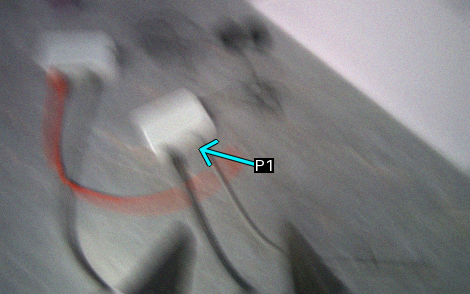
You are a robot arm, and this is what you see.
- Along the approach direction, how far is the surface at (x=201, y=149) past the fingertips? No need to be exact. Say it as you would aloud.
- One hundred eighty-four millimetres
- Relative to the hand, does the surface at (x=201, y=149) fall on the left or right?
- Left
